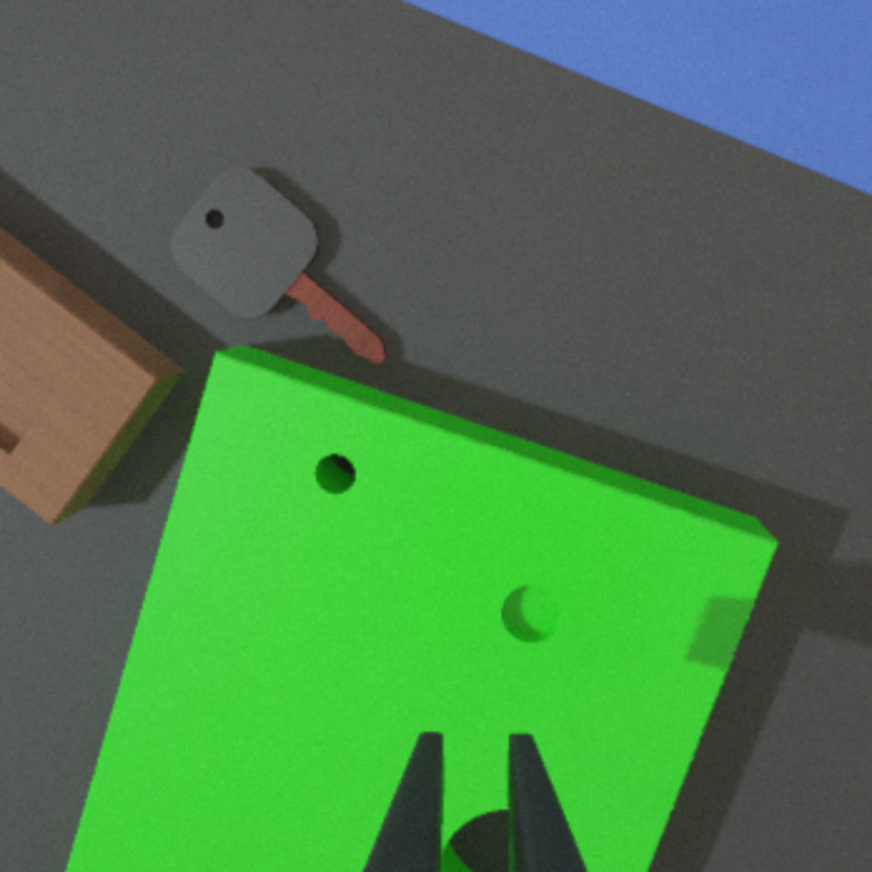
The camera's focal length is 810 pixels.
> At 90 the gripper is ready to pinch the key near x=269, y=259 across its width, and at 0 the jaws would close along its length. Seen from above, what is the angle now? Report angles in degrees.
40 deg.
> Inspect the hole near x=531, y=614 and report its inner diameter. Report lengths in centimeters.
1 centimetre.
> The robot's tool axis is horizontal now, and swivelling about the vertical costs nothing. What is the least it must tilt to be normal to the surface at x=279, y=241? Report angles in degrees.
90 deg.
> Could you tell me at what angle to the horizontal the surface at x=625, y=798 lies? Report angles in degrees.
0 deg.
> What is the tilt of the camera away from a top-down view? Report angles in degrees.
13 deg.
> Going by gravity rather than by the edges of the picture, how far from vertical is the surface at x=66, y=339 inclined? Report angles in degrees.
90 deg.
